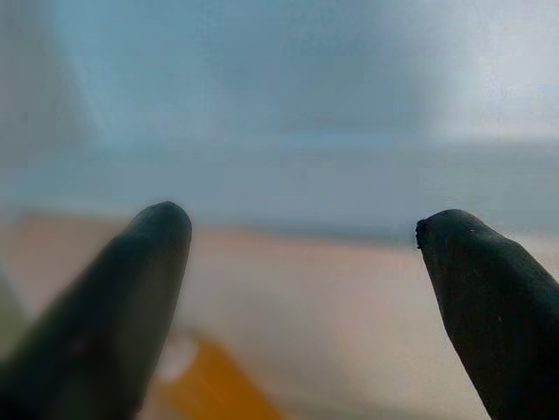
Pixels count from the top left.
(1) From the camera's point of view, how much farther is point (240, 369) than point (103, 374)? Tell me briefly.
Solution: Close to 24.7 centimeters.
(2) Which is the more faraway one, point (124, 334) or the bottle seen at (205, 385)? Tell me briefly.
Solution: The bottle seen at (205, 385) is farther.
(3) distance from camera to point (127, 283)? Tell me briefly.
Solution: Around 6.4 centimeters.
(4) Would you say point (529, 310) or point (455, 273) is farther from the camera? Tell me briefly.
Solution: Point (455, 273) is the farther one.
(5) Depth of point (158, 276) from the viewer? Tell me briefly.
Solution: I'd say 7.4 centimeters.
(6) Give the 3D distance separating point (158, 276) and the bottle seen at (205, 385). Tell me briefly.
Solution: My estimate is 25.4 centimeters.
